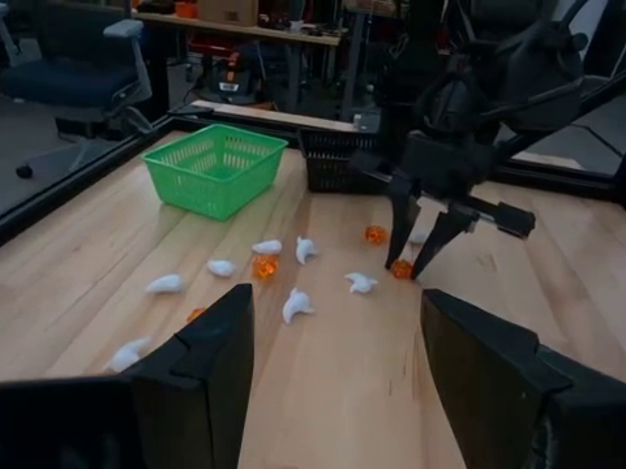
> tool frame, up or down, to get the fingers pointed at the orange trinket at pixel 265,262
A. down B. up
A
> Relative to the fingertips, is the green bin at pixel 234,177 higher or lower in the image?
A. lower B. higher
B
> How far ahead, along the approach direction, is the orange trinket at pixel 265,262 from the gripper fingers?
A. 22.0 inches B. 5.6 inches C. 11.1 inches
C
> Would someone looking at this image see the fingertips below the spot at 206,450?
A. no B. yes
A
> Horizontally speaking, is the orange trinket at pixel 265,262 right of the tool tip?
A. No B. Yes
A
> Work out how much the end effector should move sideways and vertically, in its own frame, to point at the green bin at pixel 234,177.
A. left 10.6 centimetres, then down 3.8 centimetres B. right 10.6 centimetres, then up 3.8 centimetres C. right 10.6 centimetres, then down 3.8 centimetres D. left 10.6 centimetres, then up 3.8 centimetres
A
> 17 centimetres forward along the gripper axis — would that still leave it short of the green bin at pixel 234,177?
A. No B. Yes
B
